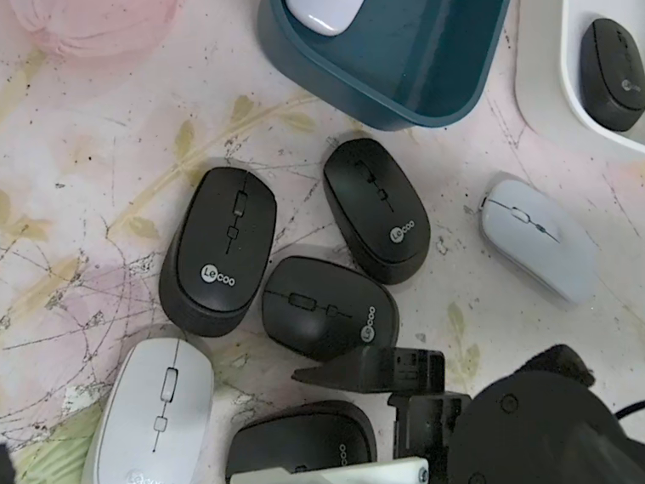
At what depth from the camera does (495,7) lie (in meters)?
0.40

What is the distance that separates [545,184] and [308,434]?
279 mm

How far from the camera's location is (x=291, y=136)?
396 millimetres

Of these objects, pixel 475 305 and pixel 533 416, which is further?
pixel 475 305

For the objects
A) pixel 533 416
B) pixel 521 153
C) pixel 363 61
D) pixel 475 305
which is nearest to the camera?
pixel 533 416

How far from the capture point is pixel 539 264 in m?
0.45

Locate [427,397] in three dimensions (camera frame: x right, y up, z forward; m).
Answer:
(0.051, -0.070, 0.303)

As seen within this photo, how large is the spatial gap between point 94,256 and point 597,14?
0.49m

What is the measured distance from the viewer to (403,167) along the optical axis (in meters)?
0.43

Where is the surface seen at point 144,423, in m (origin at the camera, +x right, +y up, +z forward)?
(-0.098, -0.089, 0.321)

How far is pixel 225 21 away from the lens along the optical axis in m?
0.38

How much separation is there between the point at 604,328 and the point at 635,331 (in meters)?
0.04

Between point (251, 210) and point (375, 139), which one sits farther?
point (375, 139)

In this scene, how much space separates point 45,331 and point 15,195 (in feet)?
0.25

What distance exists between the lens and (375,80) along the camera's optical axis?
1.386 ft

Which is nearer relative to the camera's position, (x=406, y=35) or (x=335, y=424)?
(x=335, y=424)

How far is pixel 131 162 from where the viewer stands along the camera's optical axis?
0.35 m

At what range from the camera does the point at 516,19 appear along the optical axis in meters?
0.49

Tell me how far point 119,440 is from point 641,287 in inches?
17.39

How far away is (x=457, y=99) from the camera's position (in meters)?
0.39

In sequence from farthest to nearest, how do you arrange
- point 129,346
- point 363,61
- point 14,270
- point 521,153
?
point 521,153 → point 363,61 → point 129,346 → point 14,270

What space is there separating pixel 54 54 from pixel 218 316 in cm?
18.1

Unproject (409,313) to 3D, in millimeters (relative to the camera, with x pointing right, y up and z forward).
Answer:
(61, -45, 426)
